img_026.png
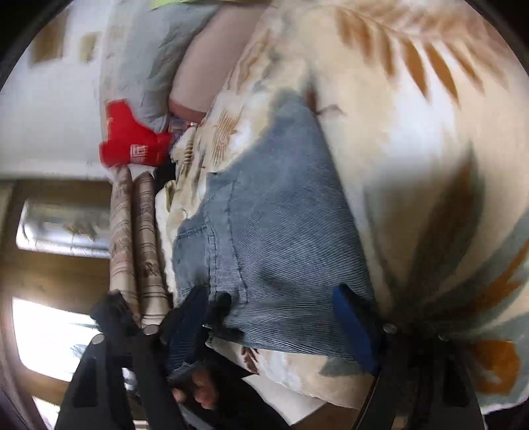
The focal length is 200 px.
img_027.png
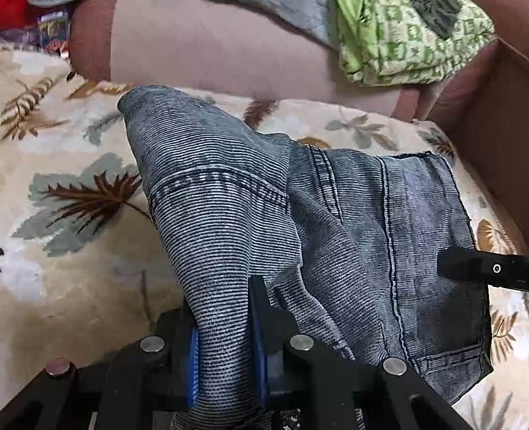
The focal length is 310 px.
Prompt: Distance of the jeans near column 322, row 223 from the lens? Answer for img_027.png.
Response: 0.148m

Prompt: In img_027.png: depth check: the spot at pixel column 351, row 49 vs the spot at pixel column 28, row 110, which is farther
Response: The spot at pixel column 351, row 49

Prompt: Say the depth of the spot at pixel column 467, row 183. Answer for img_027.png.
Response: 0.586m

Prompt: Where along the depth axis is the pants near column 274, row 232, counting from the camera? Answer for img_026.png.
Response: 0.151m

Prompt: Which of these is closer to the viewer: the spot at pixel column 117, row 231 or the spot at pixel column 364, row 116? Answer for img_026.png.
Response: The spot at pixel column 364, row 116

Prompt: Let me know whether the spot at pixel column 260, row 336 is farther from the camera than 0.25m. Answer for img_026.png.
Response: Nope

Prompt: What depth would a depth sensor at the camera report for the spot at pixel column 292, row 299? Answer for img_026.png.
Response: 0.130m

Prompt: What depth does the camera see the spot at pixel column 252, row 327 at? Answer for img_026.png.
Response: 0.145m

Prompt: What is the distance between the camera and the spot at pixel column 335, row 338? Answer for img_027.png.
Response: 0.122m

